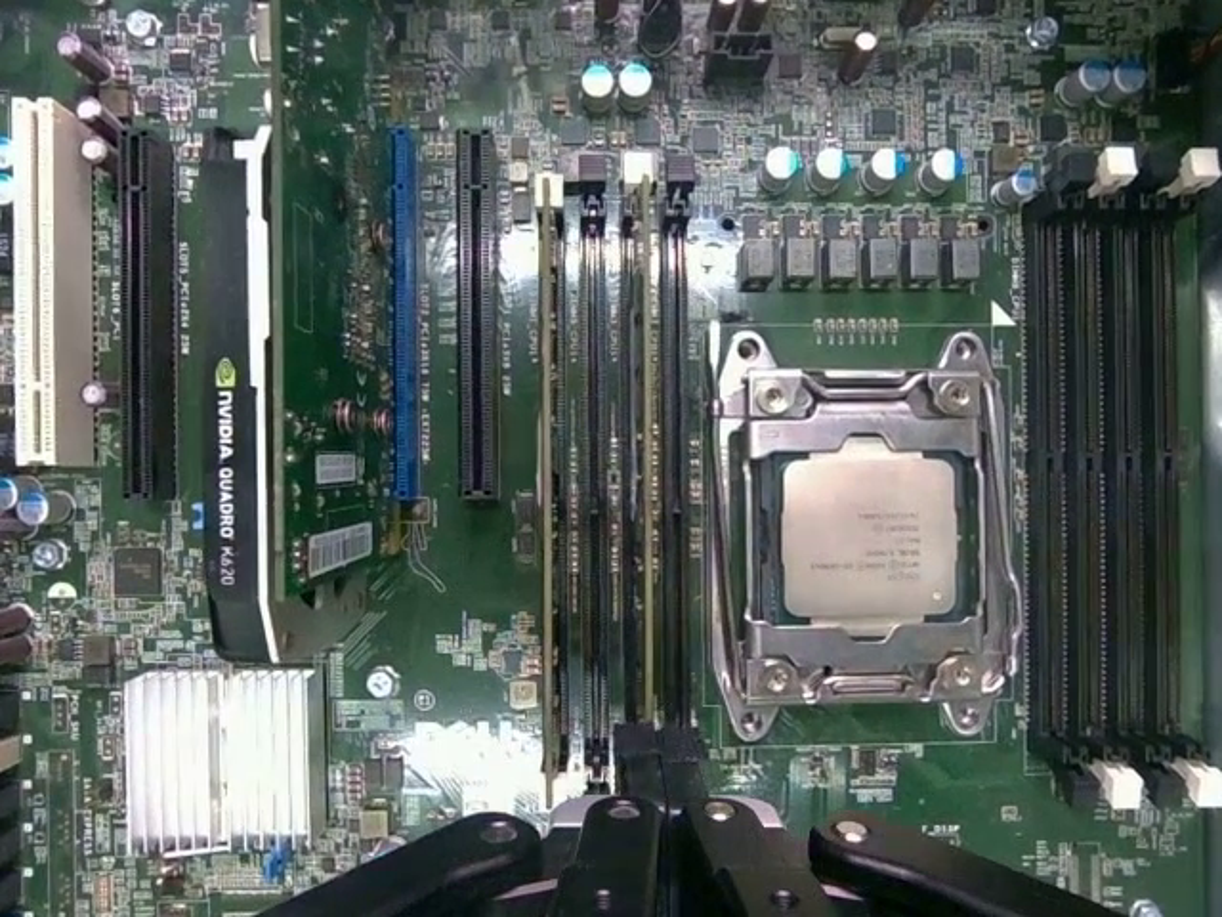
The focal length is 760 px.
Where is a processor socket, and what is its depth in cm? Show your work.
Pixel: (869, 541)
Edge pixels: (712, 532), (1007, 524)
Size in pixels = √((1007 − 712)² + (532 − 524)²) = 295 px
Physical size ≈ 7.5 cm
Depth = focal length × physical size ÷ size in pixels = 760 × 7.5 ÷ 295 = 19.3 cm
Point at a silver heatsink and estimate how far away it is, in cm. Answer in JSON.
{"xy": [216, 755], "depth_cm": 18.0}
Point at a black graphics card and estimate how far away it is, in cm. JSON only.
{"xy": [239, 383], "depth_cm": 12.1}
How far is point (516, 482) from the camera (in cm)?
19.0
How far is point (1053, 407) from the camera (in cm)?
19.2
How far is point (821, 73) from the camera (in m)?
0.193
